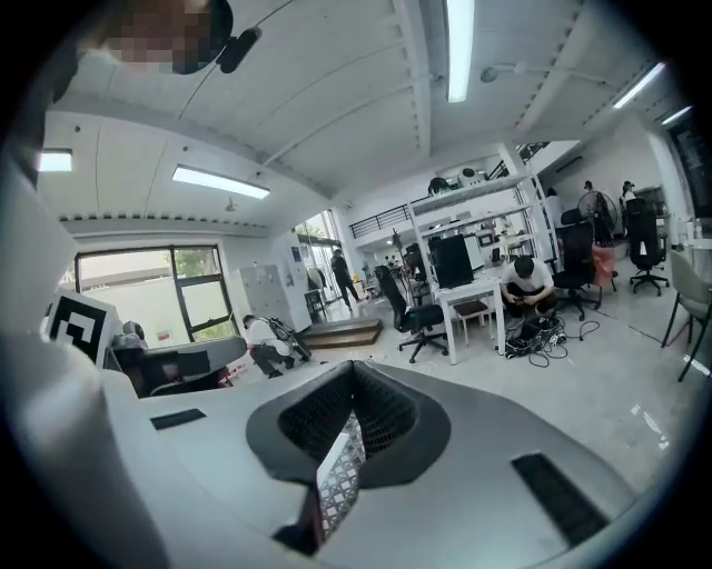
Query: Estimate how far from the lens the point at (483, 243) is. (in m) Digits only.
Result: 1.96
Query: Does the gap between the lens and the point at (435, 348) exceed 2.7 m?
Result: No
Query: Please tell me the depth of the point at (429, 276) as seen from the camera. (in m) Digits only.
Result: 2.14
Query: Please tell me the depth of the point at (472, 335) as seen from the camera. (in m) Digits only.
Result: 1.76
Query: The point at (446, 305) or the point at (261, 339): which one is farther away from the camera?
Result: point at (261, 339)
Query: the depth at the point at (441, 289) (m)? Digits only.
Result: 1.55
